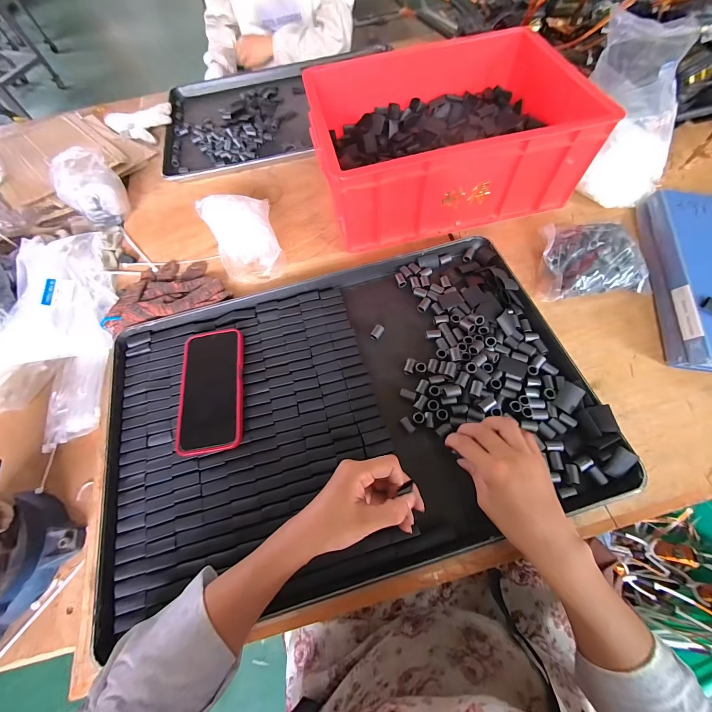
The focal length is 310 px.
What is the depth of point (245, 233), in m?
0.482
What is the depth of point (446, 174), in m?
0.462
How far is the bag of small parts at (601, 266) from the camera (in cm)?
45.5
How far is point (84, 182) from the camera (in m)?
0.531
